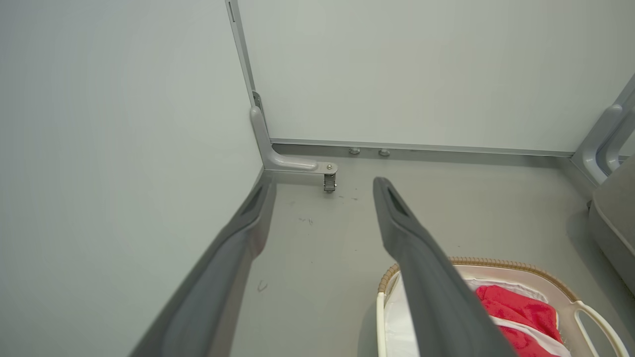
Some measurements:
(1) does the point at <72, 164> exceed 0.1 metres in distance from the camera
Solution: yes
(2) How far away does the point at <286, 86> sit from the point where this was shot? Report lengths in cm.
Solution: 65.4 centimetres
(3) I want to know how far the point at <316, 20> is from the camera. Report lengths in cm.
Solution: 54.2 centimetres
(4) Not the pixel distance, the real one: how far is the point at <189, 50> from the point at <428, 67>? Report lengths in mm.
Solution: 519 millimetres
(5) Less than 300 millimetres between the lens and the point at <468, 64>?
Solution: no
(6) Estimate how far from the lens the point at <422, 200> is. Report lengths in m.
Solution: 0.674 metres
